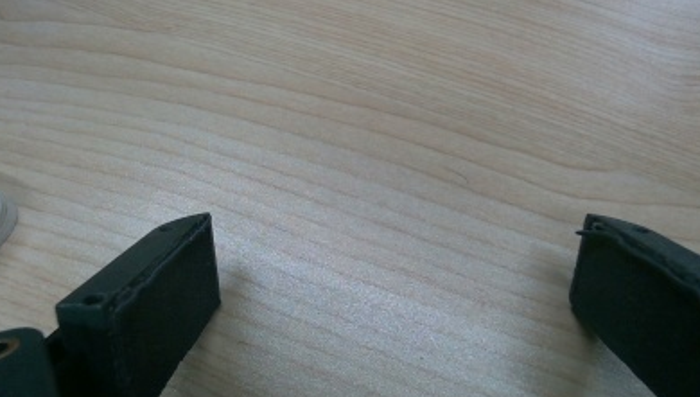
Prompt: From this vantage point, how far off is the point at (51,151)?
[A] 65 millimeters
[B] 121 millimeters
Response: [B] 121 millimeters

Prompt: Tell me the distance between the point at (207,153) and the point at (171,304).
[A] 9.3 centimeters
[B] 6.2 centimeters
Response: [B] 6.2 centimeters

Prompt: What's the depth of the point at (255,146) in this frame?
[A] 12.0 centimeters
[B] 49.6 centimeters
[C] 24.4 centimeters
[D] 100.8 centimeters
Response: [A] 12.0 centimeters

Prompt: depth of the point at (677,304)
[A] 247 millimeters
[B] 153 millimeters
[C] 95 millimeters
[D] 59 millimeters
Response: [D] 59 millimeters

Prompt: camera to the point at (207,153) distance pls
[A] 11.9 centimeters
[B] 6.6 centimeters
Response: [A] 11.9 centimeters

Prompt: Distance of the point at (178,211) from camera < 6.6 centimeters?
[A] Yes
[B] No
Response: [B] No

